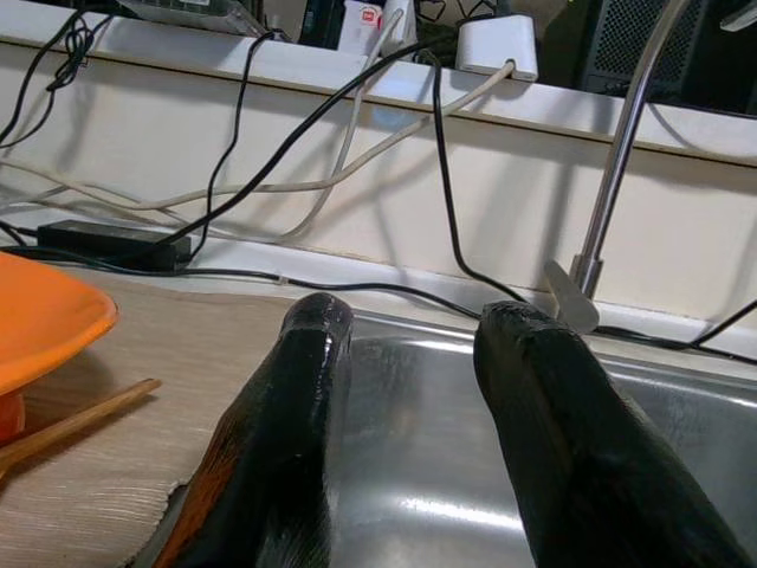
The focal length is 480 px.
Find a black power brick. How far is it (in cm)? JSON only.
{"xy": [111, 243], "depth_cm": 46.1}
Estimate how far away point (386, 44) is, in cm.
45.8
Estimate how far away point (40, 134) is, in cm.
50.9
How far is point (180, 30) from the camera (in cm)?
45.5
